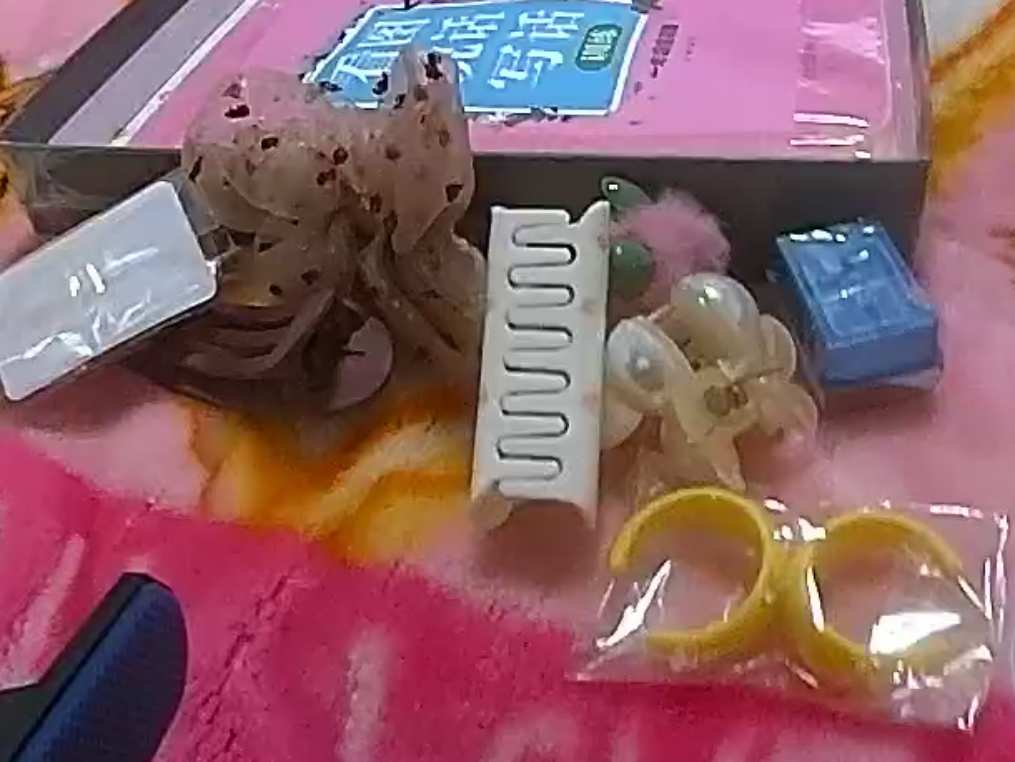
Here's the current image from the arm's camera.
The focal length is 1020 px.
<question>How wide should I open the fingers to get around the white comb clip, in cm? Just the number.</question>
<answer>2.8</answer>
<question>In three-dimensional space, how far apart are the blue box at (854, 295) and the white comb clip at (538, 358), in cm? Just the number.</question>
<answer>7.6</answer>
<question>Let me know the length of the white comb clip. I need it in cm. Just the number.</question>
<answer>6.8</answer>
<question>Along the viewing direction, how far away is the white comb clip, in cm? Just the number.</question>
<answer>22.3</answer>
